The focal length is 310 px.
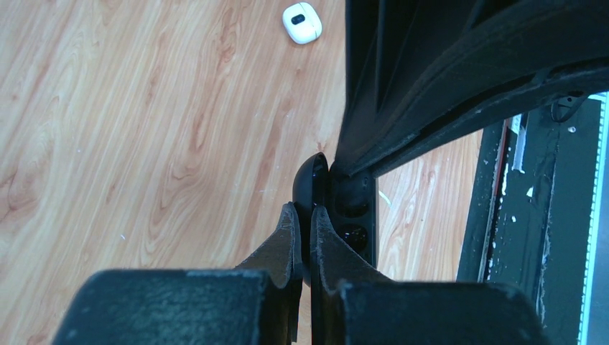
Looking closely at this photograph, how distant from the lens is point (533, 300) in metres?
0.378

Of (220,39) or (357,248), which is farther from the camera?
(220,39)

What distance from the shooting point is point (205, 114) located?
405 millimetres

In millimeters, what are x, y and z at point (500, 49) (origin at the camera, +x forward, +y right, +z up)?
(60, 37, 25)

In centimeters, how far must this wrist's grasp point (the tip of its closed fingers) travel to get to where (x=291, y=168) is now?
25.1

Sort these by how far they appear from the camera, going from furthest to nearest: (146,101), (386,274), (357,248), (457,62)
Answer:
1. (146,101)
2. (386,274)
3. (357,248)
4. (457,62)

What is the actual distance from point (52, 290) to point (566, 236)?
636 millimetres

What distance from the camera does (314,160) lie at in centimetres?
14.6

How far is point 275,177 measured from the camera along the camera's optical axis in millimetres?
395

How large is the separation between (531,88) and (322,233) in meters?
0.073

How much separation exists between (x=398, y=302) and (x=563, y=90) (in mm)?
76

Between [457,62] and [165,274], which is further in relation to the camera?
[457,62]

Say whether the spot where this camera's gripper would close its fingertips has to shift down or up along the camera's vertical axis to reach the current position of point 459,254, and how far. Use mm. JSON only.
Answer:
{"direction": "down", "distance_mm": 81}

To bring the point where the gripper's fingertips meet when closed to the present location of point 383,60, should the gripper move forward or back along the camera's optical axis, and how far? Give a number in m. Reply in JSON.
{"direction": "back", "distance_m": 0.047}

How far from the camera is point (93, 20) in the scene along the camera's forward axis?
0.421m

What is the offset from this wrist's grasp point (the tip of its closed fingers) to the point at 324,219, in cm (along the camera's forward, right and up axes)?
(-2.5, 0.7, 0.0)

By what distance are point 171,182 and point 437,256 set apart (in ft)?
1.130

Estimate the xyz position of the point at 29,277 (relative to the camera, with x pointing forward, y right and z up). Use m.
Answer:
(0.364, -0.332, -0.121)

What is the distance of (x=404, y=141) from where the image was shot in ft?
0.348

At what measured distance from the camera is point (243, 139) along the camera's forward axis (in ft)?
1.318

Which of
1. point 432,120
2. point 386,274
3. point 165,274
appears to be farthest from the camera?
point 386,274

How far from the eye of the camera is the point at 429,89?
78 millimetres

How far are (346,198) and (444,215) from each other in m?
0.293

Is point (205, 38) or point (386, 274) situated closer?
point (386, 274)

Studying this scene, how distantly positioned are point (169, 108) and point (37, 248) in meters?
0.229

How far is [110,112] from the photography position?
0.401m

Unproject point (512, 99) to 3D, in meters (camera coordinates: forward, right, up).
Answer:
(0.081, 0.053, 0.020)
